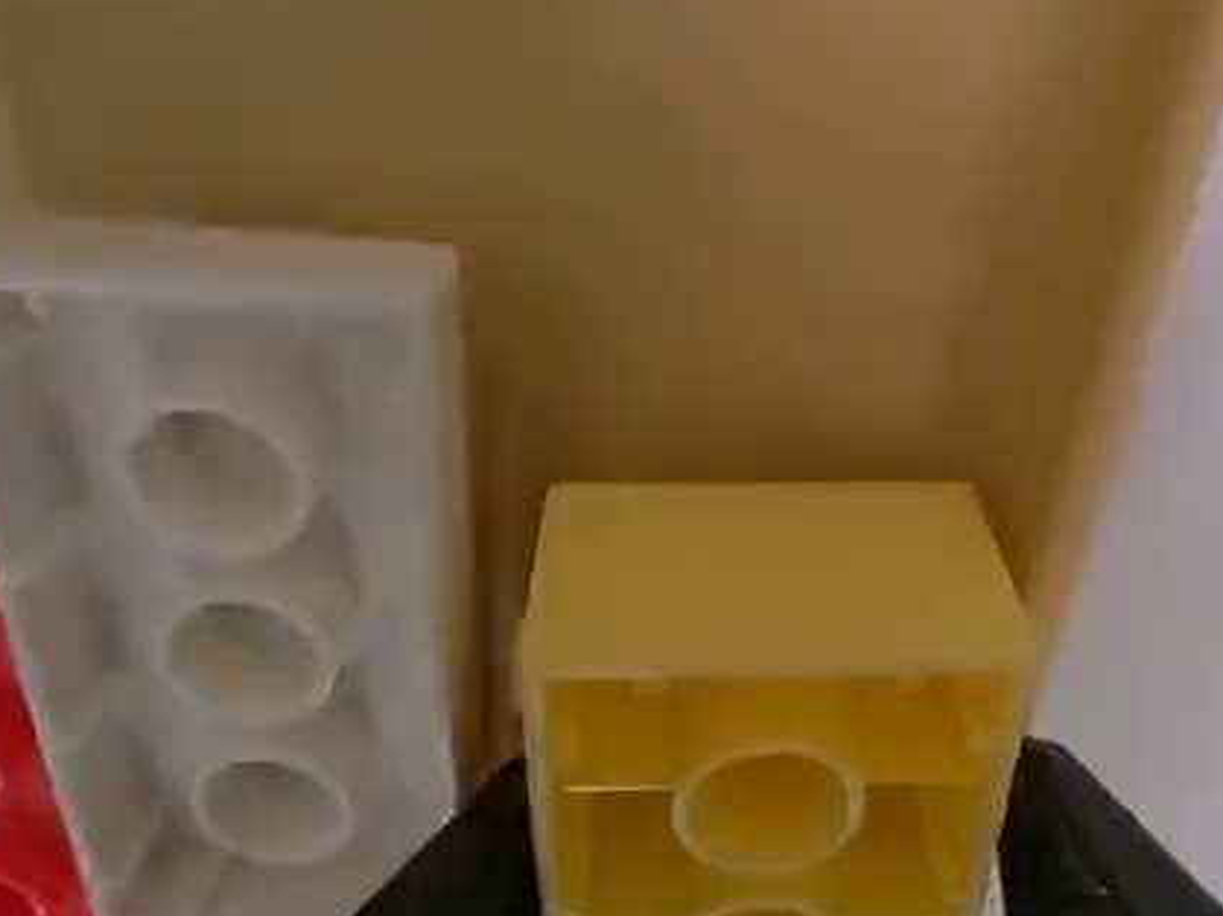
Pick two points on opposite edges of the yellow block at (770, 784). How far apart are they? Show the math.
Real size ~ 3.1 cm
Opposite edges: (529, 784), (1008, 784)
Apparent size = 1008 - 529 = 479 px
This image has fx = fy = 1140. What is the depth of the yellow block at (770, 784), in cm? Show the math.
Distance from the camera = focal length * real size / apparent size = 1140 * 3.1 / 479 = 7.4 cm
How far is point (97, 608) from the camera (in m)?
0.081
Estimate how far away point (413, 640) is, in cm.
8.2
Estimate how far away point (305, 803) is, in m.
0.091
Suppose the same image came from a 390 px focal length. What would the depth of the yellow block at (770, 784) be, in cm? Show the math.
Distance from the camera = focal length * real size / apparent size = 390 * 3.1 / 479 = 2.5 cm
